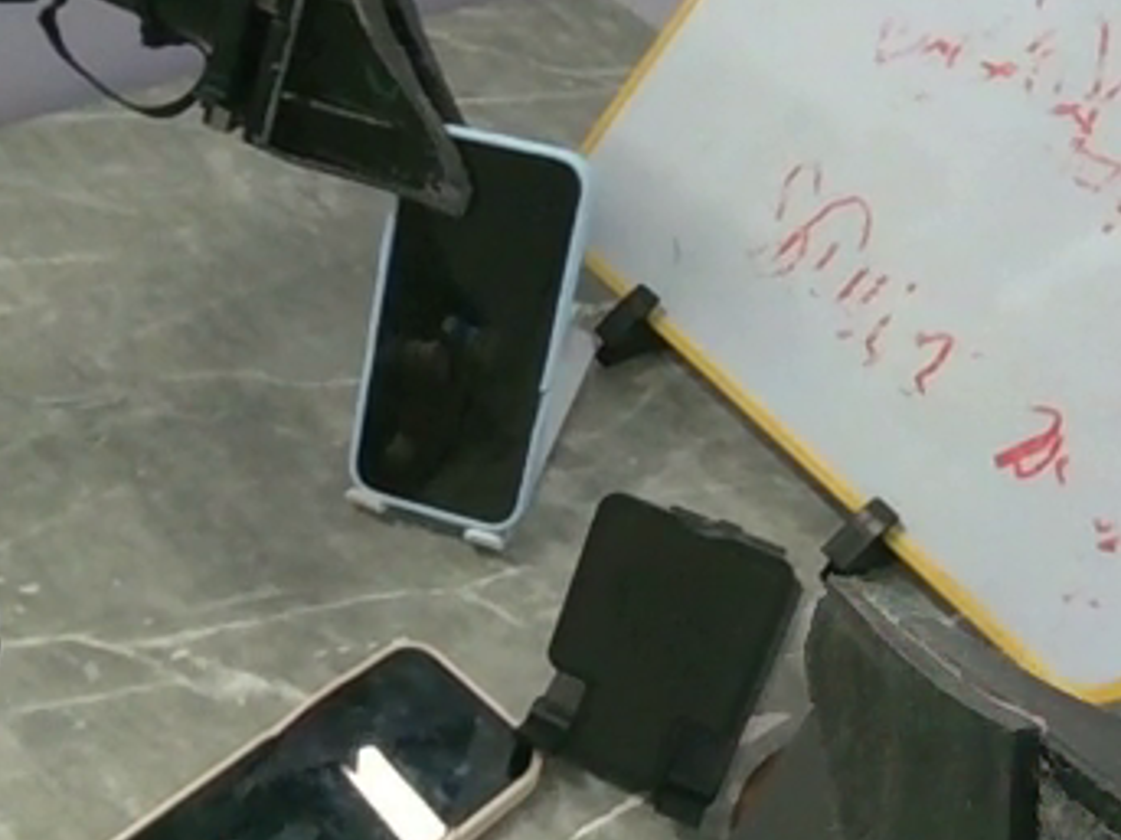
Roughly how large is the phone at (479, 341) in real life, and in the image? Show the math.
Physical size ≈ 15.3 cm
Edge pixels: (446, 527), (516, 141)
Apparent size = √((516 − 446)² + (527 − 141)²) = 392 px
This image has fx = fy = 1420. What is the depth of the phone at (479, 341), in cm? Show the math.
Distance from the camera = focal length × physical size ÷ apparent size = 1420 × 15.3 ÷ 392 = 55.4 cm
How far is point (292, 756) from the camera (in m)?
0.491
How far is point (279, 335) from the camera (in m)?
0.662
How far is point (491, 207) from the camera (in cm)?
53.9
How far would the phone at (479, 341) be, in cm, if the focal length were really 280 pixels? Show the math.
Distance from the camera = focal length × physical size ÷ apparent size = 280 × 15.3 ÷ 392 = 10.9 cm
